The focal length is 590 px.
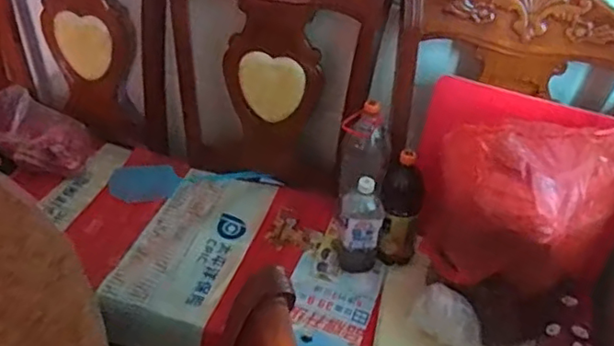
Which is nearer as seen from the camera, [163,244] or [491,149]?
[491,149]

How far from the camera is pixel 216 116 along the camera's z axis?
1442 millimetres

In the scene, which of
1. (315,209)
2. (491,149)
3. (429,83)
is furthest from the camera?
(315,209)

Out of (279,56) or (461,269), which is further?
(279,56)

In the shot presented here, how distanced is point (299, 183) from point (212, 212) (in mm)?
222

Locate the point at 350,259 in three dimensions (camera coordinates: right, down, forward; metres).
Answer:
(0.094, 0.187, 1.265)

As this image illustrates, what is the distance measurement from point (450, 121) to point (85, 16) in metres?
0.893

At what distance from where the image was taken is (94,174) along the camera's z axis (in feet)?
4.725

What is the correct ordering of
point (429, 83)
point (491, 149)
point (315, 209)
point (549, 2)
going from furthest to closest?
point (315, 209), point (429, 83), point (549, 2), point (491, 149)

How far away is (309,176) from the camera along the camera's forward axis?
140.9cm

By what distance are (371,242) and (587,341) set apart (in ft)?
1.412

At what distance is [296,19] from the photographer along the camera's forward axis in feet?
4.084

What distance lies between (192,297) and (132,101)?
62.8 cm

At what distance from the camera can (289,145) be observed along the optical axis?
55.32 inches

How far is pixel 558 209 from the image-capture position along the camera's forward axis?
0.901 meters

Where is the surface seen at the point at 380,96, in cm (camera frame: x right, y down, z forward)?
(15.3, -15.9, 121.2)

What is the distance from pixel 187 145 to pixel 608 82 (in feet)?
3.168

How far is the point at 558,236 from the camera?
35.72 inches

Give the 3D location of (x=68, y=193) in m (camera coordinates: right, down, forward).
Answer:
(-0.568, 0.049, 1.394)

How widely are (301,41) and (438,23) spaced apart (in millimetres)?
306

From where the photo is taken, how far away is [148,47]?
134.7 centimetres

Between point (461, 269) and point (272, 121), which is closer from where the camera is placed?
point (461, 269)

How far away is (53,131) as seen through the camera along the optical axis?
4.593ft
